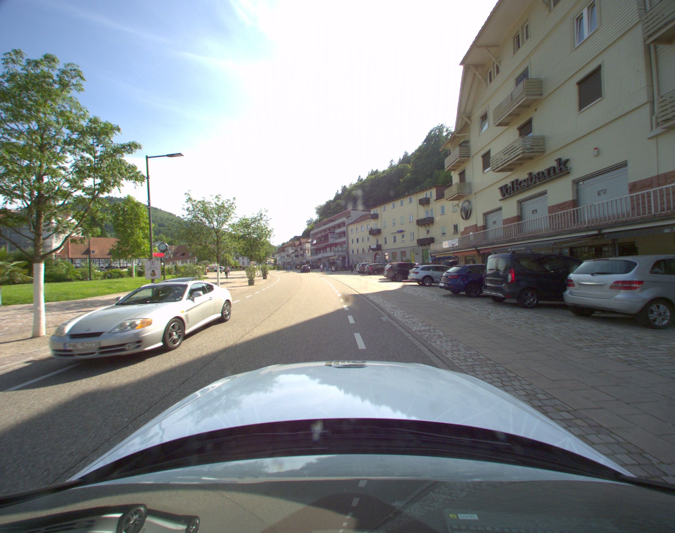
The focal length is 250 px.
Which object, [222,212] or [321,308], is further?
[222,212]

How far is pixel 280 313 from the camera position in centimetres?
832

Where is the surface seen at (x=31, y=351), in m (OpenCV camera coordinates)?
(-6.63, 1.83, 5.40)

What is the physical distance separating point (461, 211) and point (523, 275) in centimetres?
1895

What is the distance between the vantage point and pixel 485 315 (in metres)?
7.12

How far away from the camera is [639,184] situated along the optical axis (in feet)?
34.1

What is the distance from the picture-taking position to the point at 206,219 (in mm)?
15869

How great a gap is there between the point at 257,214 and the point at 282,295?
56.3 feet

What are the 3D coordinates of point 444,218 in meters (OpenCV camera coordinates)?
(17.80, -7.99, 44.09)

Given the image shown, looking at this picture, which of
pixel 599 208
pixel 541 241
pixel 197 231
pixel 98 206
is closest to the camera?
pixel 98 206

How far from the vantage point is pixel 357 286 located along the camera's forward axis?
18.6 m

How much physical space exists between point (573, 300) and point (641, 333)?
1.63 m

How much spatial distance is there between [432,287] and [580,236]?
7.47 metres

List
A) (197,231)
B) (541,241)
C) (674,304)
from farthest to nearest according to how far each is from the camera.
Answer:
(197,231), (541,241), (674,304)

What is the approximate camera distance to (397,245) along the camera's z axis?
54364 millimetres

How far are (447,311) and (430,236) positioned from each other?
4133cm

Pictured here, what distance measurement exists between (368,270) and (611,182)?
2438 centimetres

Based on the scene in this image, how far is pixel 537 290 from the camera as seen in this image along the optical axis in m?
8.09

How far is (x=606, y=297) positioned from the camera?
18.8 feet

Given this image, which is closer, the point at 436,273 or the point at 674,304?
the point at 674,304

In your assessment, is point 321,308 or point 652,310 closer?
point 652,310

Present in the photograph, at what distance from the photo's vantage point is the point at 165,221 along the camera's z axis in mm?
16414

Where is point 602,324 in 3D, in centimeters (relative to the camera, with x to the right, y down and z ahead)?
(584, 133, 567)
